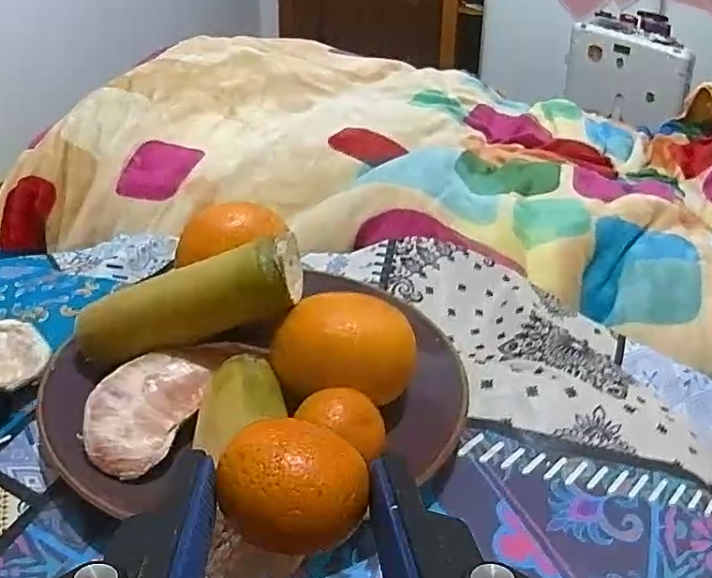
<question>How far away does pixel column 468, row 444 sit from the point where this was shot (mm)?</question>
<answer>247 mm</answer>
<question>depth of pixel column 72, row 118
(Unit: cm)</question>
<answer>70.0 cm</answer>
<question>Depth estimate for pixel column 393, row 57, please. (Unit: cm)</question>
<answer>252.8 cm</answer>
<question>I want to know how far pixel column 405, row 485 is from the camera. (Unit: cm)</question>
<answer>10.2 cm</answer>
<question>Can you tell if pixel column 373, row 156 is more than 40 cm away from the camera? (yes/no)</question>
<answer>Yes</answer>
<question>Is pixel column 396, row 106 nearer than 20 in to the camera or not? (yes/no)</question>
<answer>No</answer>
